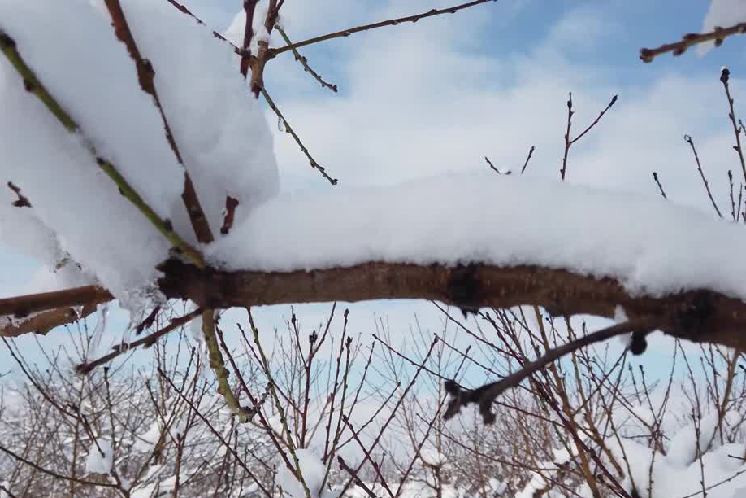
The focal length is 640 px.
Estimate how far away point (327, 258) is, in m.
0.521
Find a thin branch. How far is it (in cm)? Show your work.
Pixel: (528, 371)
Edge pixels: (443, 415), (649, 323)
Size in the image = sqrt((649 - 443)**2 + (415 - 323)**2) = 226 px
Real size ~ 15.9 cm
Distance = focal length * real size / size in the image = 640 * 15.9 / 226 = 45.0 cm
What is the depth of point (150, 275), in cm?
56.0
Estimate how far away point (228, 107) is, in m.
0.602
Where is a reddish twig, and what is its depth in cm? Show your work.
Pixel: (138, 342)
Edge pixels: (76, 371), (203, 310)
Size in the image = sqrt((203 - 76)**2 + (371 - 310)**2) = 141 px
Real size ~ 12.4 cm
Distance = focal length * real size / size in the image = 640 * 12.4 / 141 = 56.3 cm
